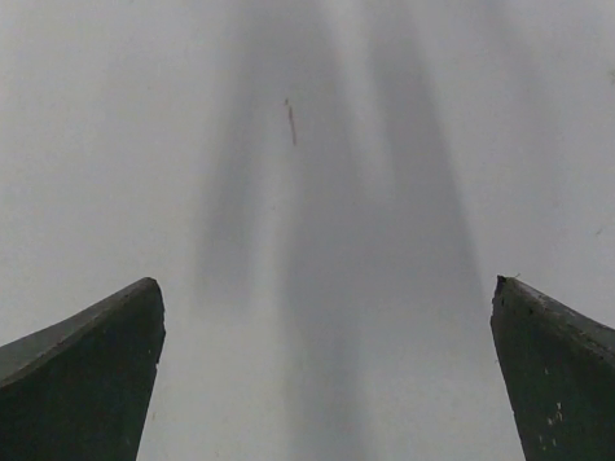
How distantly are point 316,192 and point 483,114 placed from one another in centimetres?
7.9

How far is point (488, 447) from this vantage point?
0.183 m

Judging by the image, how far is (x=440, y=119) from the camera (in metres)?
0.239

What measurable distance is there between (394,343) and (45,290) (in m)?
0.147

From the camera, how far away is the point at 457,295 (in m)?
0.206

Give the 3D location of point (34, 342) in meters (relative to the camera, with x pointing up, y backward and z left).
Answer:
(-0.020, -0.102, 0.049)

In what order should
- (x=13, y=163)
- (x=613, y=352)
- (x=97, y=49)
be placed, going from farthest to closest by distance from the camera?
(x=97, y=49), (x=13, y=163), (x=613, y=352)

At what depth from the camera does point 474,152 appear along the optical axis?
9.05 inches

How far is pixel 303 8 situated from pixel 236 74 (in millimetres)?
50

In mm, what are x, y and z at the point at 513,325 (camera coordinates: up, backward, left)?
(-22, -130, -49)

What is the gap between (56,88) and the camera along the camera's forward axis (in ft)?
0.937

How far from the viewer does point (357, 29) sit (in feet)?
0.879

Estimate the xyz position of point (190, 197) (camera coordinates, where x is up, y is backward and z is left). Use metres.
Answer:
(0.014, -0.245, 0.050)

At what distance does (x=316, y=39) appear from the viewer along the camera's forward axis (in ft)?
0.884

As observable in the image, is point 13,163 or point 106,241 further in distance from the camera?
point 13,163

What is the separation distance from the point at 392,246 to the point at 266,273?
0.169 feet

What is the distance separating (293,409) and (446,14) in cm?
19.2

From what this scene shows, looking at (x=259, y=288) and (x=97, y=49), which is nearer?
(x=259, y=288)

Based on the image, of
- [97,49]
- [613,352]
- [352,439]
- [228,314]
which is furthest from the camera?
[97,49]

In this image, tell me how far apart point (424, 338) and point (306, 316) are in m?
0.045

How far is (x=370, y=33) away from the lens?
265 mm

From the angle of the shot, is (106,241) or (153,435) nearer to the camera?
(153,435)

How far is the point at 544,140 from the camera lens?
0.226m
